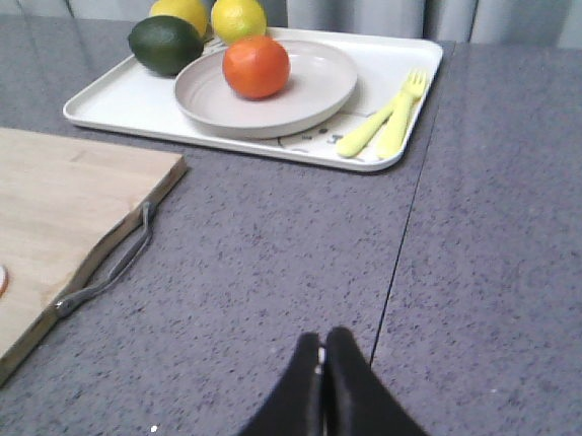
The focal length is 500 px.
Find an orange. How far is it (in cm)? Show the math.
Pixel: (256, 61)
Endpoints: (225, 77), (287, 56)
Size in pixels = sqrt((287 - 225)**2 + (77 - 56)**2) = 65 px
Physical size ~ 6.9 cm
Distance from the camera = focal length * physical size / size in pixels = 500 * 6.9 / 65 = 53.1 cm
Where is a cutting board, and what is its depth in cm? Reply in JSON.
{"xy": [73, 193], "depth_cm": 42.9}
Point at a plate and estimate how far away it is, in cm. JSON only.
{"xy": [322, 76], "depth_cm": 59.1}
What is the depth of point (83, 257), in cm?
37.0
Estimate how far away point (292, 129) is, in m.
0.482
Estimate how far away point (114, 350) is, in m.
0.328
